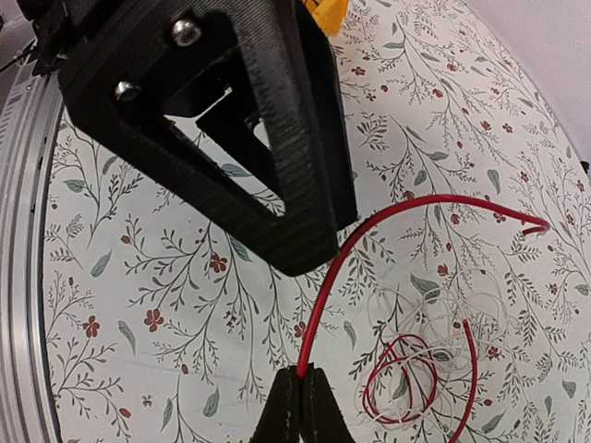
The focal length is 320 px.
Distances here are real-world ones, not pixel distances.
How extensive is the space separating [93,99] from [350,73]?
0.341 m

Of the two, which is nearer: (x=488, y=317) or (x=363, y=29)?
(x=488, y=317)

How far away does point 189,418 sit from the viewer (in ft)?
0.672

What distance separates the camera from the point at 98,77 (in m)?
0.061

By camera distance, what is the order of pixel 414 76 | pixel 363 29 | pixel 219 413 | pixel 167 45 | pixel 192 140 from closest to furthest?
pixel 167 45 → pixel 219 413 → pixel 192 140 → pixel 414 76 → pixel 363 29

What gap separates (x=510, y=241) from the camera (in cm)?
27.9

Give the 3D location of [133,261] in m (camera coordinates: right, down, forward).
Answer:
(-0.143, 0.037, 0.250)

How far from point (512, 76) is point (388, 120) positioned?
286mm

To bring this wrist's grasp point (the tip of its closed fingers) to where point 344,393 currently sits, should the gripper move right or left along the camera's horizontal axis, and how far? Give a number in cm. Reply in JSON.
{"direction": "right", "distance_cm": 3.7}

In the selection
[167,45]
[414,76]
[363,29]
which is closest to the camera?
[167,45]

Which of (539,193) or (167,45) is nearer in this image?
(167,45)

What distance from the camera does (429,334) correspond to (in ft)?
0.792

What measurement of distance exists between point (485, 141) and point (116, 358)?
44.7 cm

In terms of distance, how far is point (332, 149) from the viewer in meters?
0.117

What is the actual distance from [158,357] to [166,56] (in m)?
0.233

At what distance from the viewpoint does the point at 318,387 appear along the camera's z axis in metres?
0.079

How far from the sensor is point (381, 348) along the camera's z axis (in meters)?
0.236

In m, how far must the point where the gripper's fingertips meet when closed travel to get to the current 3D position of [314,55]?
0.118

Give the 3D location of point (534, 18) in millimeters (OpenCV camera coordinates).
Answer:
(409, -346, 357)

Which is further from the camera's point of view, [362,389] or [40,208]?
[40,208]

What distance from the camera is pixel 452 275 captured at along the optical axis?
0.860 ft

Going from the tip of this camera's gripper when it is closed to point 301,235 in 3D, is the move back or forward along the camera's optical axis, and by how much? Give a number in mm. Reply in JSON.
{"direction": "back", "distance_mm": 20}

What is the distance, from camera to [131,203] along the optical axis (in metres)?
0.270

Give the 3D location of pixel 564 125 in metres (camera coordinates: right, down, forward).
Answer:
(0.434, -0.153, 0.366)

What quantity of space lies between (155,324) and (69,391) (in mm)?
113

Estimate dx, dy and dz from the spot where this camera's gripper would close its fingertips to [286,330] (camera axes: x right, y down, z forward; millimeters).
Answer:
(-9, 36, 145)

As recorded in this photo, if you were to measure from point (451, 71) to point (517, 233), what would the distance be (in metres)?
0.241
